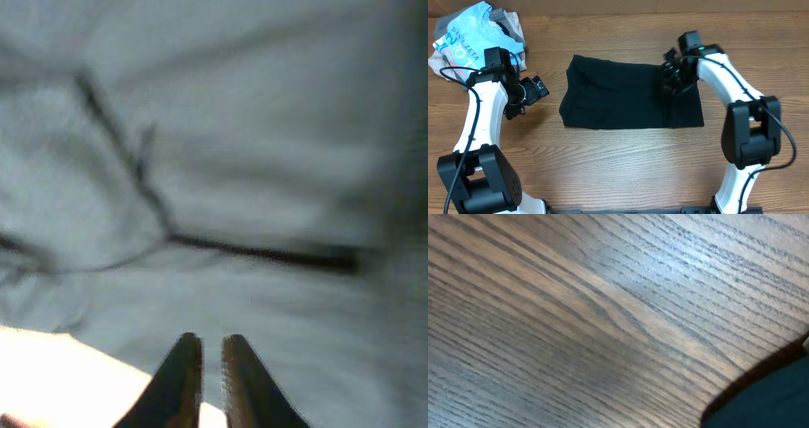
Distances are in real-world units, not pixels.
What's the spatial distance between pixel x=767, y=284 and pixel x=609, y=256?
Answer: about 0.084 m
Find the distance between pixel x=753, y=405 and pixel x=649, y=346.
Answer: about 0.072 m
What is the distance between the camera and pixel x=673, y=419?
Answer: about 0.197 m
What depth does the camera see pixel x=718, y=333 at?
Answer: about 0.189 m
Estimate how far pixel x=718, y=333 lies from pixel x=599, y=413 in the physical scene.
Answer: about 0.077 m
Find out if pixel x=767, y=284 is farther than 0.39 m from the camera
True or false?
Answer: false
